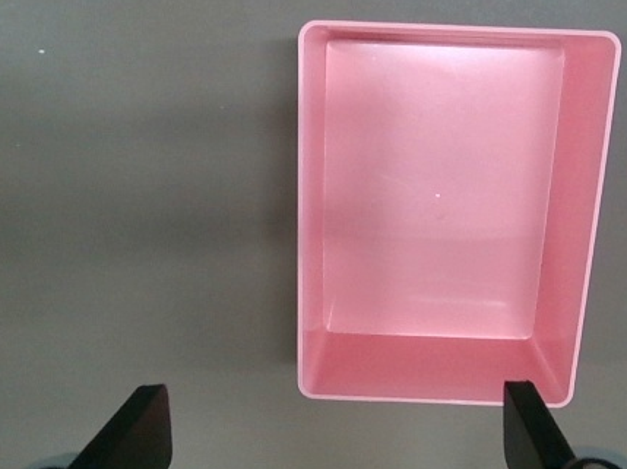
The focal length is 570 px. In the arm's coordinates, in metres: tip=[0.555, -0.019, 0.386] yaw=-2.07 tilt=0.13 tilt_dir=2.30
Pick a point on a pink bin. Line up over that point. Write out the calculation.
Pink bin: pixel (453, 140)
Going straight down, the gripper lands at: (376, 152)
Gap right in the picture ≈ 0.073 m
Gap up in the picture ≈ 0.012 m
Picture right, in the arm's axes = (cos(yaw), sin(yaw)) = (cos(-2.07), sin(-2.07)) = (-0.479, -0.878)
Picture up, in the arm's axes = (-sin(yaw), cos(yaw)) = (0.878, -0.479)
Move = gap right * picture right + gap up * picture up = 0.073 * (-0.479, -0.878) + 0.012 * (0.878, -0.479) = (-0.024, -0.070) m
Target = tip + move = (0.555, -0.019) + (-0.024, -0.070) = (0.531, -0.089) m
Distance to move = sqrt((-0.024)^2 + (-0.070)^2) = 0.074 m
Lined up already (within 0.02 m)? 0.074 >= 0.02, so no
